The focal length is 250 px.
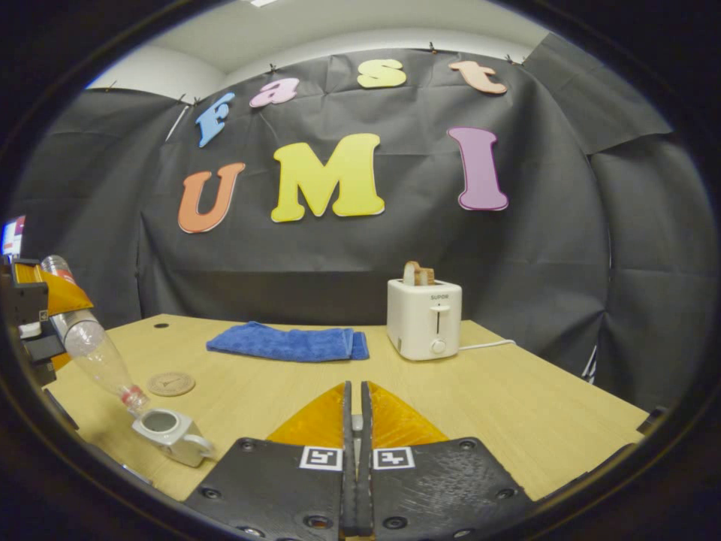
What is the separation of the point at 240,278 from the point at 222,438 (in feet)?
2.246

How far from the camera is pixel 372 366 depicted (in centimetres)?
44.6

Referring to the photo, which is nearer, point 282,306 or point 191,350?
point 191,350

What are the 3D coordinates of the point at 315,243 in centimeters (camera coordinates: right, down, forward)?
(-13.5, -9.5, 74.8)

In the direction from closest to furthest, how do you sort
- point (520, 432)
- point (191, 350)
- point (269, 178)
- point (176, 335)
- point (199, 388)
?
1. point (520, 432)
2. point (199, 388)
3. point (191, 350)
4. point (176, 335)
5. point (269, 178)

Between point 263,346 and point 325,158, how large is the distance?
66.4 centimetres

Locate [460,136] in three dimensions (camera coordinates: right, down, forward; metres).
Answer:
(0.304, -0.472, 0.608)

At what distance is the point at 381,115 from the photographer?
693 millimetres

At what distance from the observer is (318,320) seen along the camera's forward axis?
2.542 ft

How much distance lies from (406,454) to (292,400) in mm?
320

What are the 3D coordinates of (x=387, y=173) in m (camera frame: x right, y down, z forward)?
(0.083, -0.329, 0.687)

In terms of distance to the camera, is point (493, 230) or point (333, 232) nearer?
point (493, 230)

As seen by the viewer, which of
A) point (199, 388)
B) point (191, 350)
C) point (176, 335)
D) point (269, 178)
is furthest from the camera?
point (269, 178)

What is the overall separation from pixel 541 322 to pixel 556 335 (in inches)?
3.43

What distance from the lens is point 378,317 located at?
73.5 centimetres

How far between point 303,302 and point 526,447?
72.7 centimetres

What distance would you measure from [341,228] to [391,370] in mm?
484

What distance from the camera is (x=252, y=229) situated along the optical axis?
0.789m

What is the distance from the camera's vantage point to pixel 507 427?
0.198 metres

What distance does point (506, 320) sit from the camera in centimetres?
63.6

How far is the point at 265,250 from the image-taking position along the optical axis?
777 mm

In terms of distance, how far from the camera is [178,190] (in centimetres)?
84.6

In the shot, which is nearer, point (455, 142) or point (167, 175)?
point (455, 142)
